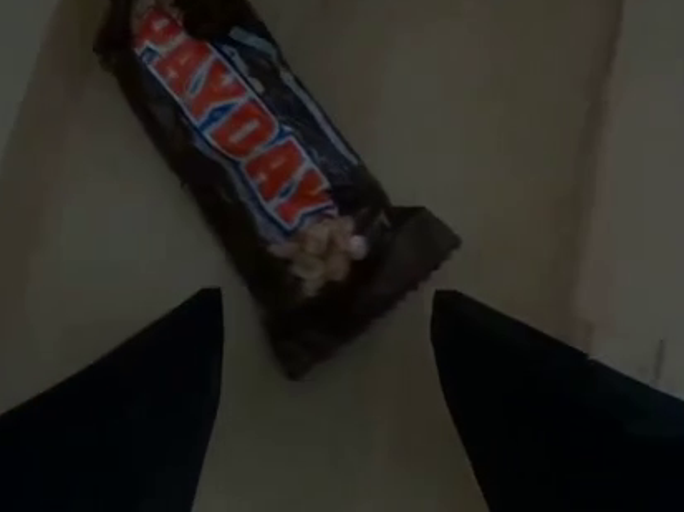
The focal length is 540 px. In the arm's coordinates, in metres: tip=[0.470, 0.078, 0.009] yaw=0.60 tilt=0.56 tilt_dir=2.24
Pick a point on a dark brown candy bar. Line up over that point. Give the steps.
Dark brown candy bar: at (332, 249)
Spot straight below the gripper: (335, 309)
Gap right in the image: about -0.001 m
Gap up in the image: about 0.011 m
Image right, in the arm's axes = (cos(yaw), sin(yaw)) = (cos(0.60), sin(0.60)) = (0.825, 0.565)
Image up, in the arm's axes = (-sin(yaw), cos(yaw)) = (-0.565, 0.825)
Move = gap right * image right + gap up * image up = -0.001 * (0.825, 0.565) + 0.011 * (-0.565, 0.825) = (-0.007, 0.009) m
Goal = tip + move = (0.470, 0.078) + (-0.007, 0.009) = (0.463, 0.087) m
Length of the move = sqrt((-0.007)^2 + 0.009^2) = 0.011 m
Lined up to begin with (within 0.02 m)? 0.011 < 0.02, so yes
